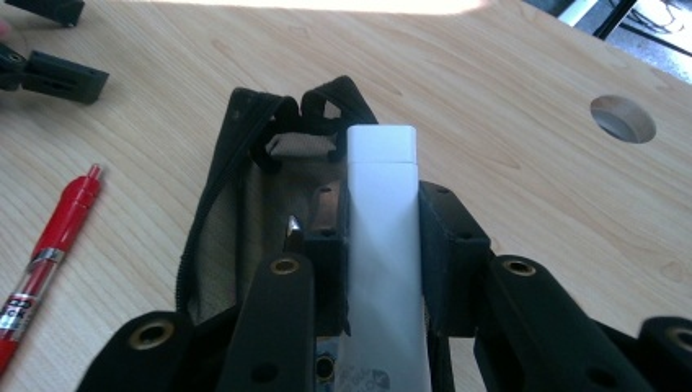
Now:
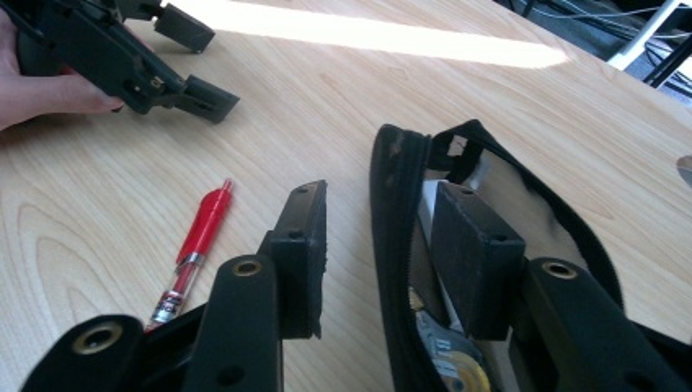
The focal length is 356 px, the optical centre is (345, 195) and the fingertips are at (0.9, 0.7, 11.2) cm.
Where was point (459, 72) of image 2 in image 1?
[367, 26]
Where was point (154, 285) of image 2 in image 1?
[5, 286]
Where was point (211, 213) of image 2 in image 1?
[73, 203]
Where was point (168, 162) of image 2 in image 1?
[31, 152]
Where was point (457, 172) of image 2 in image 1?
[339, 135]
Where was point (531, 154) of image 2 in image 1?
[438, 107]
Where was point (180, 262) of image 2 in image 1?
[32, 259]
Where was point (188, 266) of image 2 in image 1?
[42, 263]
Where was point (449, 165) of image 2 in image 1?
[330, 129]
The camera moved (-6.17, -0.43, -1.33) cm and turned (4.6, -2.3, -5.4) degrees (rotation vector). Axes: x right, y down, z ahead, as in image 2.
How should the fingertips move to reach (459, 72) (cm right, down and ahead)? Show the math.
Match in image 1: (367, 26)
Lens distortion: small
With the camera's turn undone = (367, 26) rotated by (-4.6, 2.3, 5.4) degrees = (394, 63)
Shift in x = 394 − 459 = -65 px
Pixels from centre = 394 − 345 = 49 px
Depth = (focal length × move right − pixels from centre × move ahead) ÷ shift = (356 × (-6.17) − 49 × (-1.33)) ÷ (-65) = (-2196.52 − (-65.17)) ÷ (-65) = -2131.35 ÷ (-65) = 32.8 cm
Right of the camera = (x − centre x) × depth ÷ focal length = (459 − 345) × 32.8 ÷ 356 = 10.5 cm
Down from the camera = (y − centre y) × depth ÷ focal length = (72 − 195) × 32.8 ÷ 356 = -11.3 cm
From the fingertips = (right, down, depth) − fingertips = (10.5, -11.3, 32.8) − (0.9, 0.7, 11.2) = (9.6, -12.0, 21.6) cm
Is that point where the fingertips would close? no
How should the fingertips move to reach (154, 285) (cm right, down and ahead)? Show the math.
Match in image 1: (5, 286)
Lens distortion: small
With the camera's turn undone = (5, 286) rotated by (-4.6, 2.3, 5.4) degrees = (17, 282)
Shift in x = 17 − 154 = -137 px
Pixels from centre = 17 − 345 = -328 px
Depth = (focal length × move right − pixels from centre × move ahead) ÷ shift = (356 × (-6.17) − (-328) × (-1.33)) ÷ (-137) = (-2196.52 − 436.24) ÷ (-137) = -2632.76 ÷ (-137) = 19.2 cm
Right of the camera = (x − centre x) × depth ÷ focal length = (154 − 345) × 19.2 ÷ 356 = -10.3 cm
Down from the camera = (y − centre y) × depth ÷ focal length = (285 − 195) × 19.2 ÷ 356 = 4.9 cm
From the fingertips = (right, down, depth) − fingertips = (-10.3, 4.9, 19.2) − (0.9, 0.7, 11.2) = (-11.2, 4.2, 8.0) cm
Is that point where the fingertips would close? no
